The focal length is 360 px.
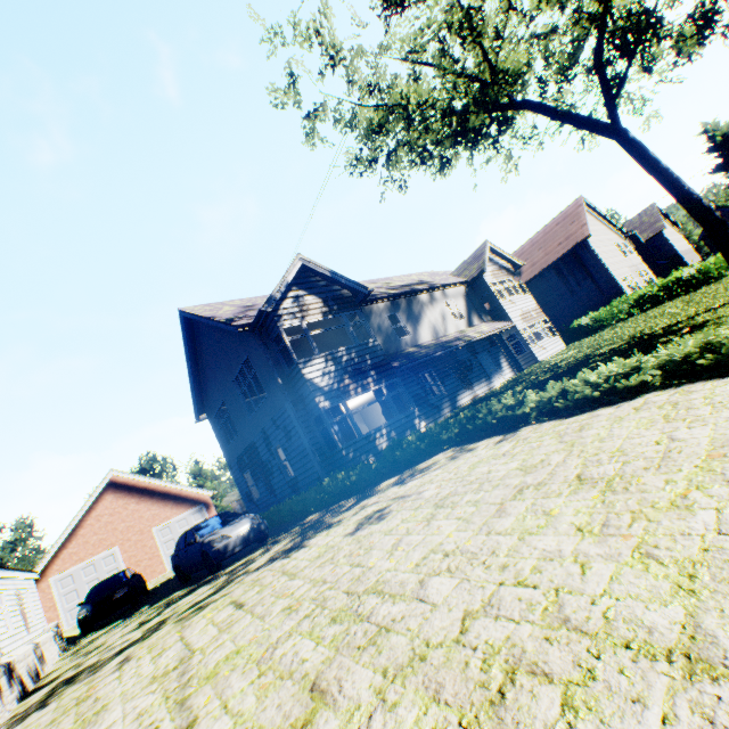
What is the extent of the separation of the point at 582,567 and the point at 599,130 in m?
17.0

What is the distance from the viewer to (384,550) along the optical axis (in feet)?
16.3

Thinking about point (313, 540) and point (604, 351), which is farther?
point (604, 351)

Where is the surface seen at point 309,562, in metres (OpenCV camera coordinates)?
(-0.90, 3.24, 5.97)

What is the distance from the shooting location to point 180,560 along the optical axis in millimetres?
12703

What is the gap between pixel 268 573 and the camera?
21.0ft

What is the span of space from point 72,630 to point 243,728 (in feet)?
81.2

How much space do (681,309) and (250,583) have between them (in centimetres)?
1912

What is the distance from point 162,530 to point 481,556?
92.3 ft

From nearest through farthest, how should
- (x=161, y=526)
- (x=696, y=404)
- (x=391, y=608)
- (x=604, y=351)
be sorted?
1. (x=391, y=608)
2. (x=696, y=404)
3. (x=604, y=351)
4. (x=161, y=526)

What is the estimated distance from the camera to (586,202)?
3375 centimetres

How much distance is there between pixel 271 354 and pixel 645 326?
1568 centimetres

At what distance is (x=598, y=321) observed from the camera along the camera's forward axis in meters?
27.2

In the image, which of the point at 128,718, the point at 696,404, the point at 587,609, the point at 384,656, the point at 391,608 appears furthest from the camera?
the point at 696,404

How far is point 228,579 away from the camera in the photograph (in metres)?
8.17

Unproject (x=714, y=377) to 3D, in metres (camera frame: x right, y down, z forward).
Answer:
(5.47, 0.20, 5.70)

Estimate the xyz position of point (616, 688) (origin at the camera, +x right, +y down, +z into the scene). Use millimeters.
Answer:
(1265, 1624, 1827)

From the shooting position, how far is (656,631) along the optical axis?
2025mm

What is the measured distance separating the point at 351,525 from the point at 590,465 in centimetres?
428

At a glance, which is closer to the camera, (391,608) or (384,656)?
(384,656)

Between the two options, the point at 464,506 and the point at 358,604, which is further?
the point at 464,506

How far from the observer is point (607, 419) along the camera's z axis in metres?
6.09

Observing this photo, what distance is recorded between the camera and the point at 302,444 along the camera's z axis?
13.7 m
